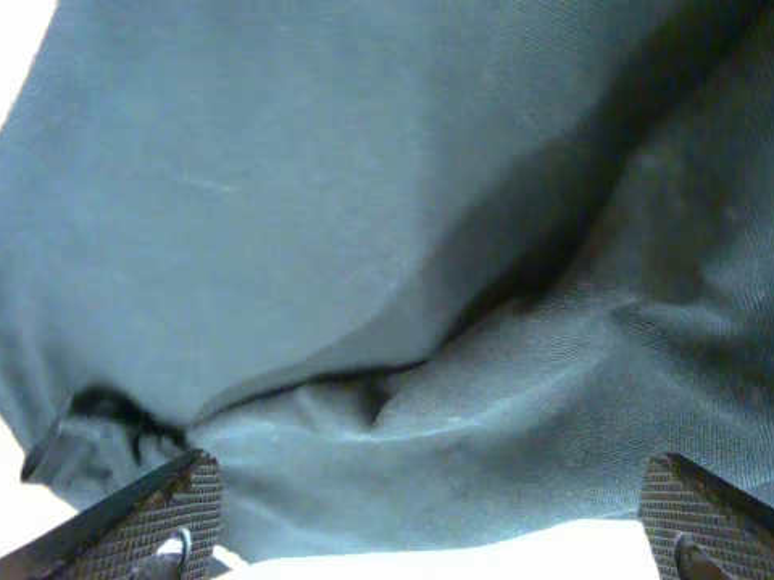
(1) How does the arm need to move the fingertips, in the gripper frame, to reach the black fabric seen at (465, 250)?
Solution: right by 0.010m, up by 0.016m, forward by 0.076m
